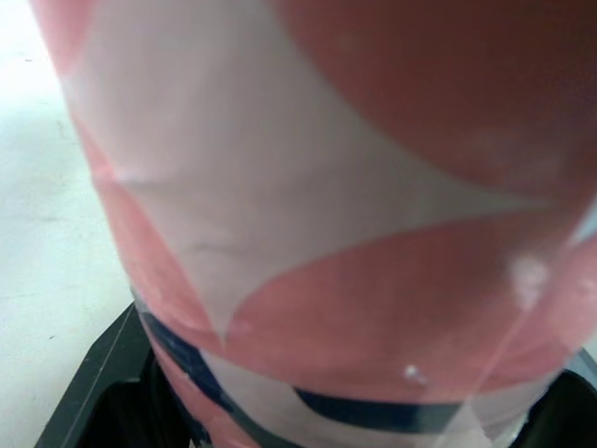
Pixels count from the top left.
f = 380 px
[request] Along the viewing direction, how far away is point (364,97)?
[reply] 0.062 m
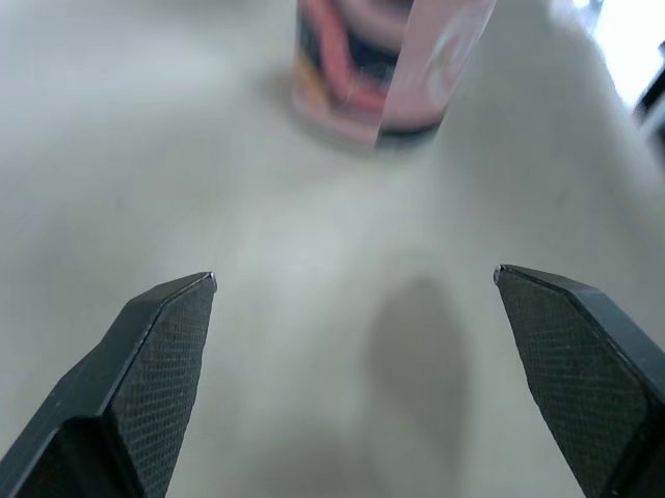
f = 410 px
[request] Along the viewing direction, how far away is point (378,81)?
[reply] 0.138 m
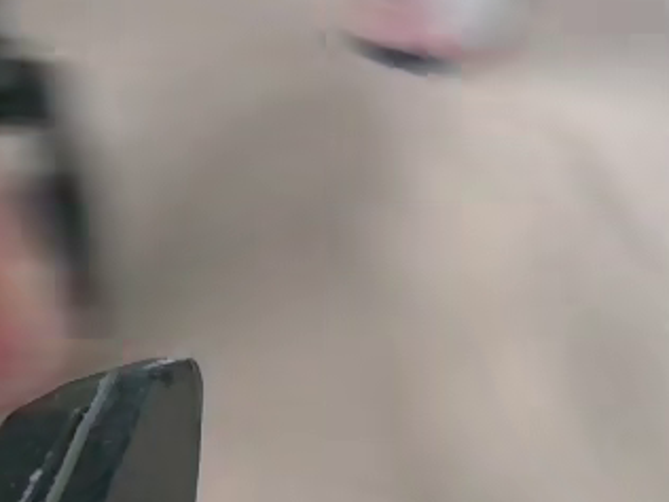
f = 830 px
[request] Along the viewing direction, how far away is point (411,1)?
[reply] 0.324 m
